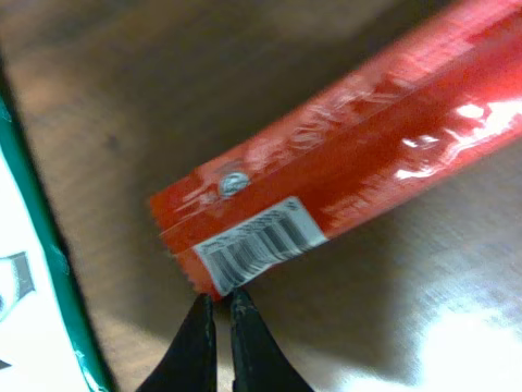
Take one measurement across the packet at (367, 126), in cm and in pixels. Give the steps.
Actual size ~ 2.8 cm
Endpoints: (342, 80), (407, 198)
Apparent size = sqrt((407 - 342)**2 + (198 - 80)**2) = 135 px
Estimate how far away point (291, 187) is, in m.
0.077
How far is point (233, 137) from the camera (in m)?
0.091
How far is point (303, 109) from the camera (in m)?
0.078
